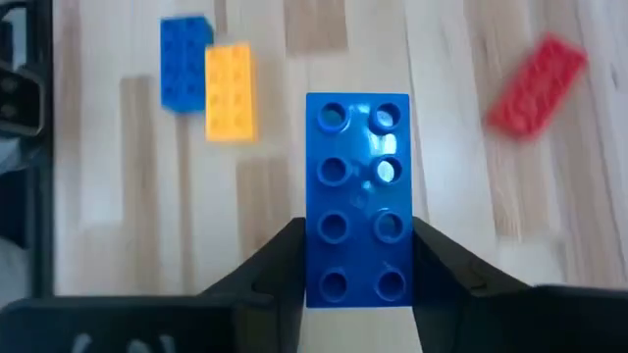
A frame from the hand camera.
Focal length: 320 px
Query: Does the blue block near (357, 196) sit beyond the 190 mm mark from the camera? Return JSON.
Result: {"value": false}
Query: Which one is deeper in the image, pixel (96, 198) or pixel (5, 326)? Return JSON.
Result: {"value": "pixel (96, 198)"}
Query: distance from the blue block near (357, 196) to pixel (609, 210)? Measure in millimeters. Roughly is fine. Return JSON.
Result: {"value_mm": 220}
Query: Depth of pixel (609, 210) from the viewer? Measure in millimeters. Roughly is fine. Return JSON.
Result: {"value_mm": 210}
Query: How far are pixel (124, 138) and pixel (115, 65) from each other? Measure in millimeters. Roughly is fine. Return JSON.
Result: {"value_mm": 59}
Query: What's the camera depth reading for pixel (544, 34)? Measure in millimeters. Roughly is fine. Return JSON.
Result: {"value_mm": 223}
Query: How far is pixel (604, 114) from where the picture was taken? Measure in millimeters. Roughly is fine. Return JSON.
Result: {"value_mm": 215}
